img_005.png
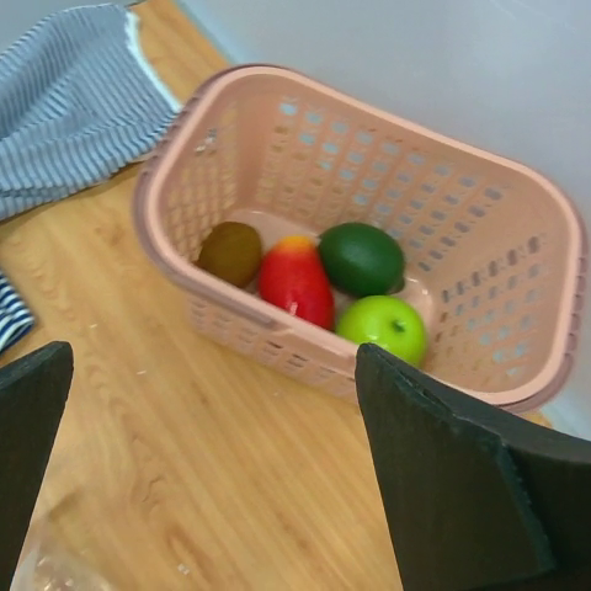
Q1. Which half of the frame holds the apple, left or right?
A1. Right.

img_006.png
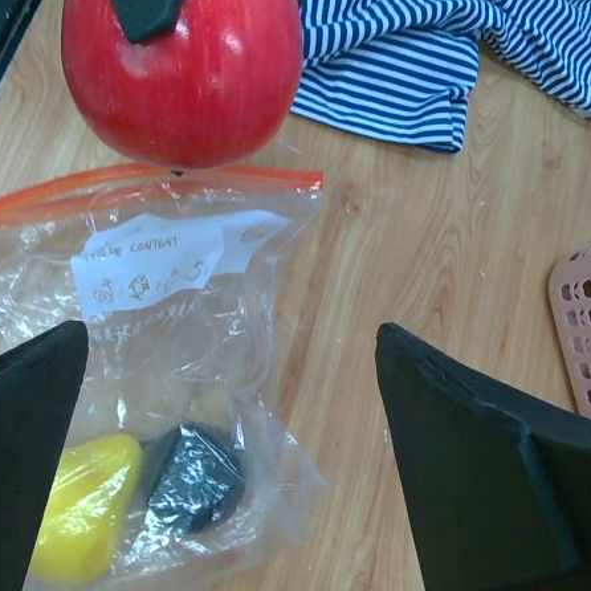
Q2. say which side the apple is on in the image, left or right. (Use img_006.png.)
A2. Left.

